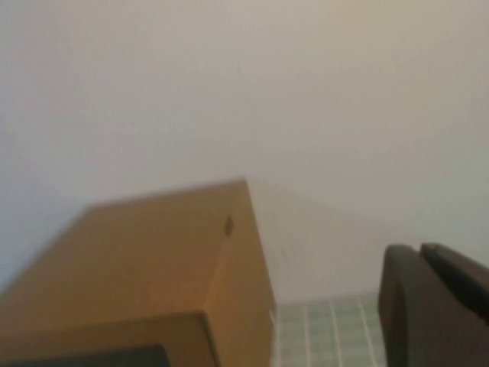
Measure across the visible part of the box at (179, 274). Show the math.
Physical size ≈ 37.3 cm
Opposite edges: (22, 274), (267, 274)
Size in pixels = 267 − 22 = 245 px
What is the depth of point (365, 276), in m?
0.814
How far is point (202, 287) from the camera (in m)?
0.441
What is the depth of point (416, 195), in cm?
73.2
